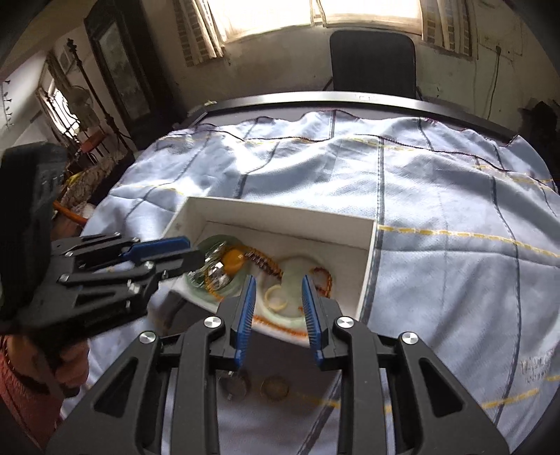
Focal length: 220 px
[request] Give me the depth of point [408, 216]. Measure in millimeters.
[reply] I'd estimate 185 mm.
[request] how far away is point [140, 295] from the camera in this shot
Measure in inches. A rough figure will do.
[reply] About 4 in from the camera.
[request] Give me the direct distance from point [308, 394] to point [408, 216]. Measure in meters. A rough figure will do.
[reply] About 0.18 m, straight-line.
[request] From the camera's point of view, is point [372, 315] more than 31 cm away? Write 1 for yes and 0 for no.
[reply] 0
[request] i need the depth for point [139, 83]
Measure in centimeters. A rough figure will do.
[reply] It's 101 cm away.
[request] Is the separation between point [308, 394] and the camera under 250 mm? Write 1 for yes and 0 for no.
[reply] 1
